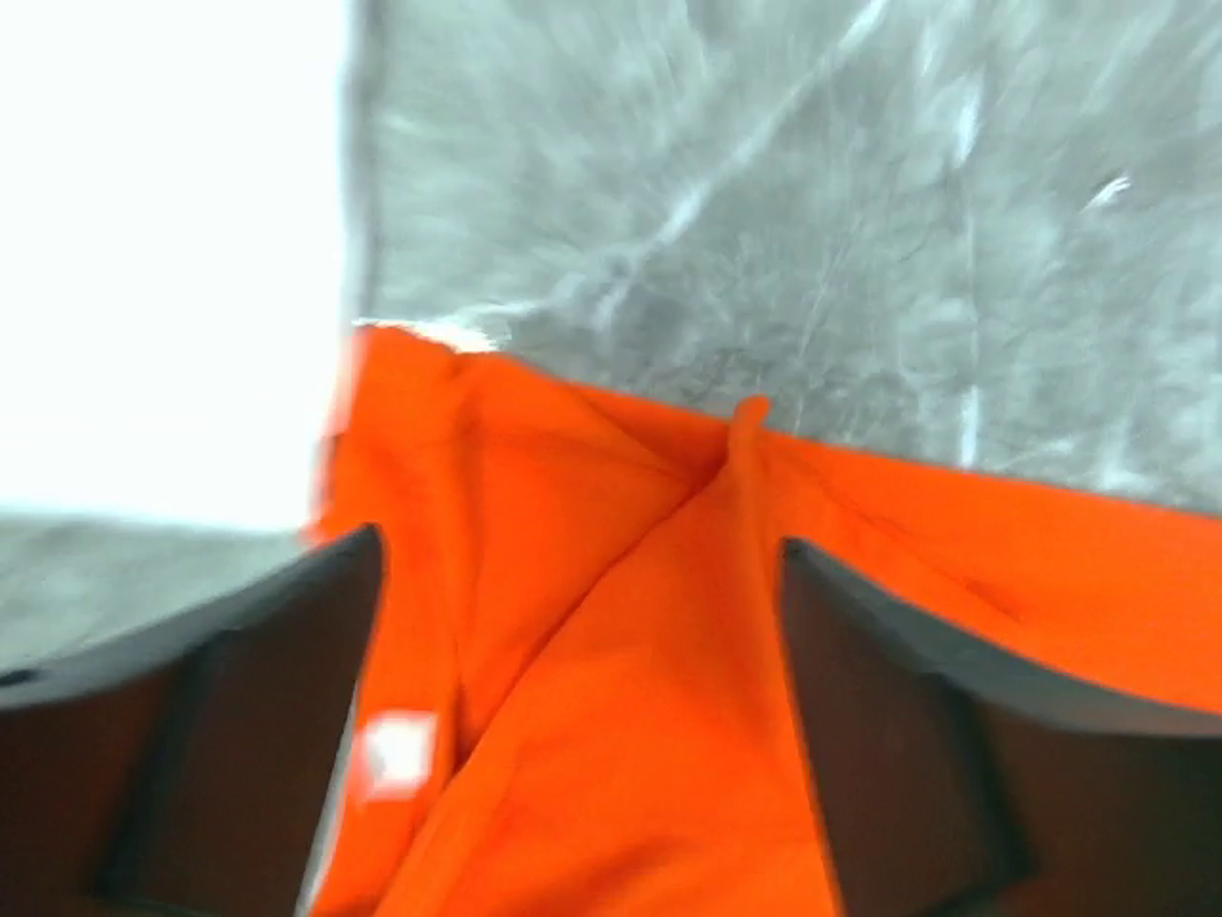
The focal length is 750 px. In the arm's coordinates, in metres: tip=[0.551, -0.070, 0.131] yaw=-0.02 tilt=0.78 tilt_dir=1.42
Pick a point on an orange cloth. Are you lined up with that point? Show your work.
Orange cloth: pixel (583, 535)
Where the gripper would land, going straight down: (553, 482)
Error right in the picture ≈ 0.010 m
Error up in the picture ≈ -0.019 m
Picture right, in the arm's axes = (cos(yaw), sin(yaw)) = (cos(-0.02), sin(-0.02)) = (1.000, -0.020)
Picture up, in the arm's axes = (-sin(yaw), cos(yaw)) = (0.020, 1.000)
Move = error right × picture right + error up × picture up = 0.010 × (1.000, -0.020) + (-0.019) × (0.020, 1.000) = (0.010, -0.019) m
Goal = tip + move = (0.551, -0.070) + (0.010, -0.019) = (0.561, -0.089) m
Distance to move = √(0.010² + (-0.019)²) = 0.021 m
Lined up (within 0.02 m)? 0.021 ≥ 0.02, so no
